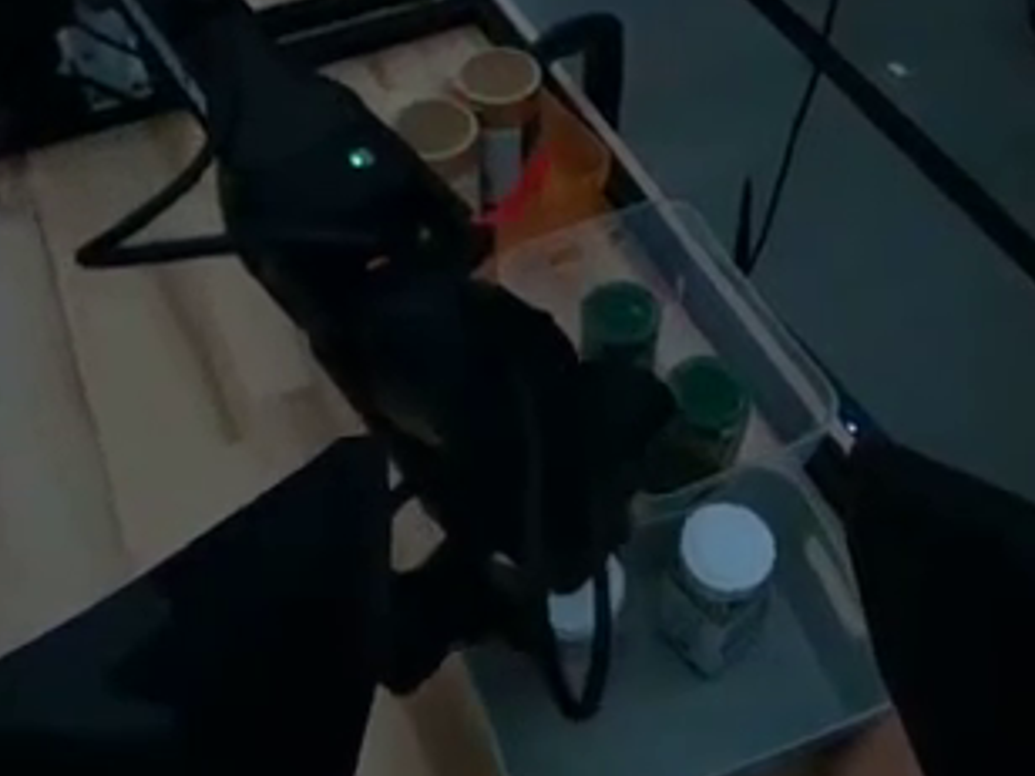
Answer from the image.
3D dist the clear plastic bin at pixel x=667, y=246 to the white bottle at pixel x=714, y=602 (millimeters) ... 295
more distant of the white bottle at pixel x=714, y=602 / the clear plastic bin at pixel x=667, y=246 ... clear plastic bin
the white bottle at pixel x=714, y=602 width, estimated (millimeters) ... 47
